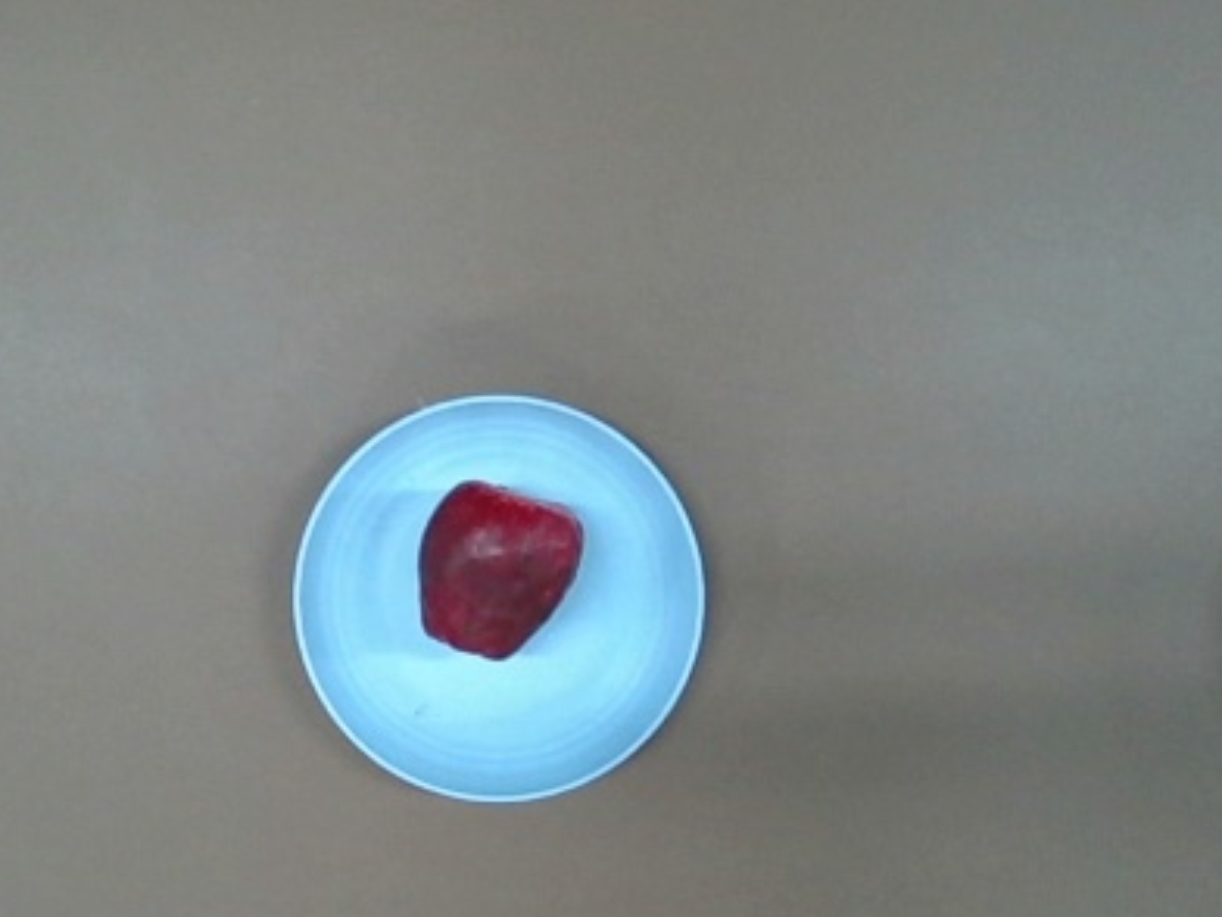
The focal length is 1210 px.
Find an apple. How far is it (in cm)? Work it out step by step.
Pixel: (500, 566)
Edges: (470, 653), (518, 495)
Size in the image = √((518 - 470)² + (653 - 495)²) = 165 px
Real size ≈ 7.6 cm
Depth = focal length × real size / size in the image = 1210 × 7.6 / 165 = 55.7 cm
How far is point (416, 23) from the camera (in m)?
0.58
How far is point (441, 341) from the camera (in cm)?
60.0
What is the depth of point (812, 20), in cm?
58.5
